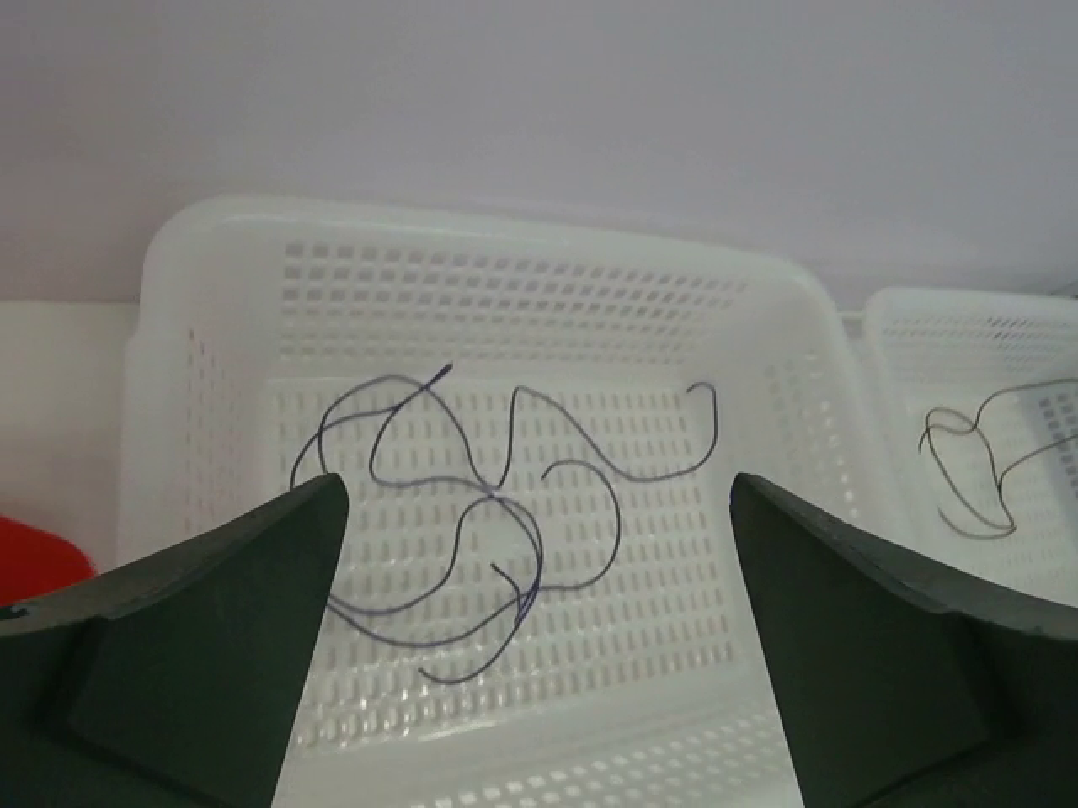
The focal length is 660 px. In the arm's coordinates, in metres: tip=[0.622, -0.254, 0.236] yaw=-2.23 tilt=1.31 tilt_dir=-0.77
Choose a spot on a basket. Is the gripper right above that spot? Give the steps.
Basket: pixel (627, 697)
Where the gripper would land: (360, 604)
Error right in the picture ≈ 0.149 m
Error up in the picture ≈ -0.042 m
Picture right, in the arm's axes = (cos(yaw), sin(yaw)) = (cos(-2.23), sin(-2.23)) = (-0.612, -0.790)
Picture up, in the arm's axes = (-sin(yaw), cos(yaw)) = (0.790, -0.612)
Move = error right × picture right + error up × picture up = 0.149 × (-0.612, -0.790) + (-0.042) × (0.790, -0.612) = (-0.124, -0.092) m
Target = tip + move = (0.622, -0.254) + (-0.124, -0.092) = (0.498, -0.346) m
Distance to move = √((-0.124)² + (-0.092)²) = 0.154 m
Lined up (within 0.02 m)? 0.154 ≥ 0.02, so no
